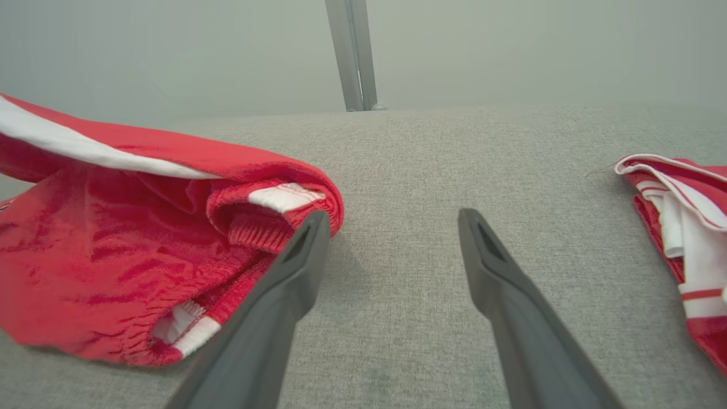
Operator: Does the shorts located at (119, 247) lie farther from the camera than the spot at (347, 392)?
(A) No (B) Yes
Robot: (B) Yes
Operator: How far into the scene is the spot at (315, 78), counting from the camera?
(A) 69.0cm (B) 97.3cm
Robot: (A) 69.0cm
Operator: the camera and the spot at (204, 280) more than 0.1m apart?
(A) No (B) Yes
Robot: (B) Yes
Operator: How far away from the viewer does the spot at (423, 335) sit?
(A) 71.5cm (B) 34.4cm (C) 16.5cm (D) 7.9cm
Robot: (C) 16.5cm
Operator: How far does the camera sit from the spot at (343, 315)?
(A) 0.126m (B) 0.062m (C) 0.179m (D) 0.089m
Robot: (C) 0.179m
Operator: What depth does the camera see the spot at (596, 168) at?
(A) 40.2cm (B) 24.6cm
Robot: (B) 24.6cm
